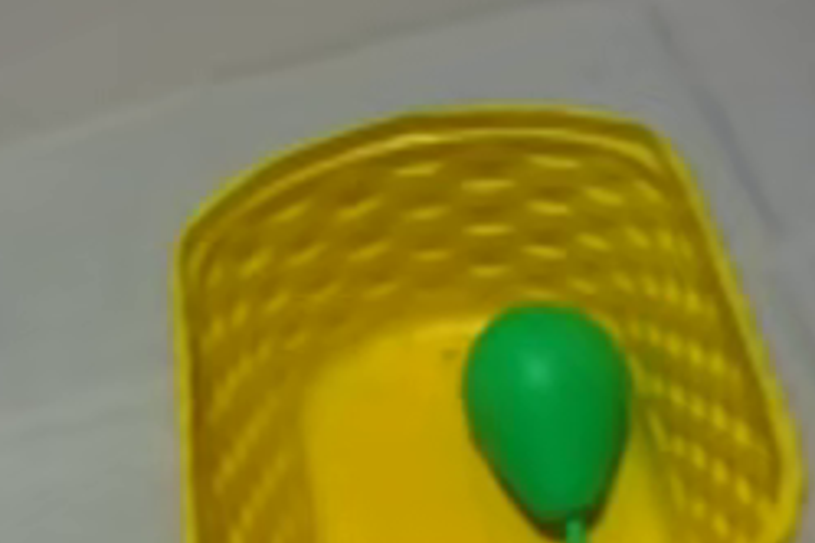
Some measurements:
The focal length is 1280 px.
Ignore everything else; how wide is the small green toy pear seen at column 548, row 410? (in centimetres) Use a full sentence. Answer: The small green toy pear seen at column 548, row 410 measures 5.9 centimeters across.
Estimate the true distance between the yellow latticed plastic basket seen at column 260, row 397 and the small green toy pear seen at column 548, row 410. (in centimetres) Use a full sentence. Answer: The direct distance between the yellow latticed plastic basket seen at column 260, row 397 and the small green toy pear seen at column 548, row 410 works out to 10.6 centimeters.
